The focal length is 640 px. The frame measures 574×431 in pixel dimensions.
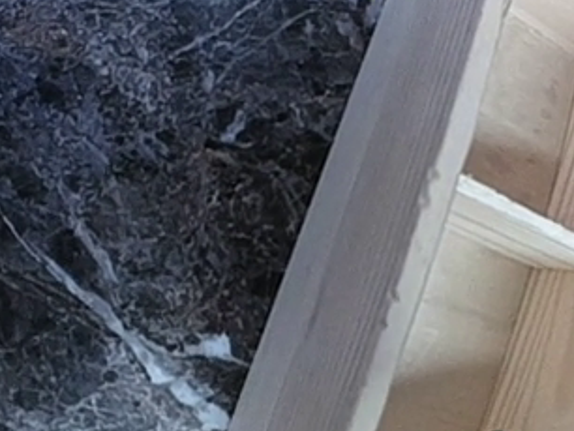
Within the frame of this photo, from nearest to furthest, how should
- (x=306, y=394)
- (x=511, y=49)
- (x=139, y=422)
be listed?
1. (x=306, y=394)
2. (x=139, y=422)
3. (x=511, y=49)

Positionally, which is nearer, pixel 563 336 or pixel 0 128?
pixel 0 128

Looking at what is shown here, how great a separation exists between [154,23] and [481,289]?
0.118 meters

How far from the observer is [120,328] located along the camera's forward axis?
15.2cm

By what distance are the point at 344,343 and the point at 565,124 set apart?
0.116 meters

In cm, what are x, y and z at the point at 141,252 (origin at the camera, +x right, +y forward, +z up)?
(-3.5, 15.4, -0.9)

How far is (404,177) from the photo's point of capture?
5.10 inches

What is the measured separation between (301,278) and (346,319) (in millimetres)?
28

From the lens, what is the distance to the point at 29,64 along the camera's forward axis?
143 millimetres

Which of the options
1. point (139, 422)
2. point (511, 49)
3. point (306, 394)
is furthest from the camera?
point (511, 49)

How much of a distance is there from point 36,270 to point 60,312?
0.011 metres

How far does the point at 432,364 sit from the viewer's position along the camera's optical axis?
0.589ft

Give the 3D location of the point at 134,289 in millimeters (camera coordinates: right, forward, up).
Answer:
(-37, 153, -18)

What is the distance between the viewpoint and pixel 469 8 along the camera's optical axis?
129 mm

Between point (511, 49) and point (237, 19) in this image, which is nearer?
point (237, 19)

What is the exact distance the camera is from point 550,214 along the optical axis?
0.618 ft

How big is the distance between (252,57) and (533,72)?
0.090 m

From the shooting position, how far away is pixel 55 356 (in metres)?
0.146

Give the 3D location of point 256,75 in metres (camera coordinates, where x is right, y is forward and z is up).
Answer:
(-0.008, 0.164, 0.036)

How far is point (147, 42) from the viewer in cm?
15.3

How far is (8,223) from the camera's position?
142 mm

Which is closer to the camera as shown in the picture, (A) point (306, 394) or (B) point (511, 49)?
(A) point (306, 394)
